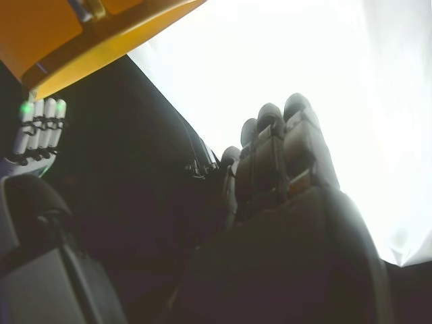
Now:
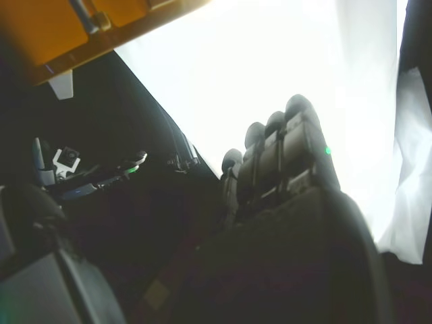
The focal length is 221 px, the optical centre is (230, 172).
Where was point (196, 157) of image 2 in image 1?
[214, 162]
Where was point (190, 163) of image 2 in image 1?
[208, 168]
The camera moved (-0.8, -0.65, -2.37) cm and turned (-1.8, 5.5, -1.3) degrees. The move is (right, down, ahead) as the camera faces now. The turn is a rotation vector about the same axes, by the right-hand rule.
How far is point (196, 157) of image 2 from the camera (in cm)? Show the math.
In image 1: (214, 162)
Lens distortion: small
Without the rotation = (214, 162) rotated by (1.8, -5.5, 1.3) degrees = (193, 154)
Shift in x = 193 - 196 = -3 px, too small to triangulate
Depth by eye: about 71.8 cm
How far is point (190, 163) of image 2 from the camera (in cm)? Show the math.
In image 1: (208, 168)
Lens distortion: small
Without the rotation = (208, 168) rotated by (1.8, -5.5, 1.3) degrees = (186, 160)
Shift in x = 186 - 190 = -4 px, too small to triangulate
Depth by eye: about 70.9 cm
